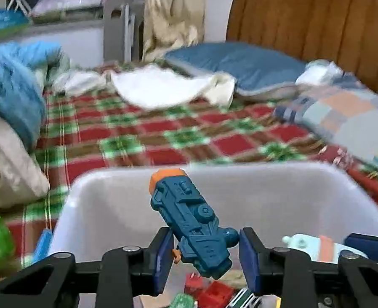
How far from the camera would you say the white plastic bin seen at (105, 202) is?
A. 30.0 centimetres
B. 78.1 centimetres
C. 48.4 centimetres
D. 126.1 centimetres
A

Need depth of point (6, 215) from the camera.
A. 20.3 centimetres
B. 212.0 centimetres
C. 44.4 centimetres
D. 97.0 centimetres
C

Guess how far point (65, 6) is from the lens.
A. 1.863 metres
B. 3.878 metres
A

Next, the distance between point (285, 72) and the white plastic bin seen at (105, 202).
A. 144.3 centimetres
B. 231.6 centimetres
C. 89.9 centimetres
C

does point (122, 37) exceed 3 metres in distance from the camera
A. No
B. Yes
A

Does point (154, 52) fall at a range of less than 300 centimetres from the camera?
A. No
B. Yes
B

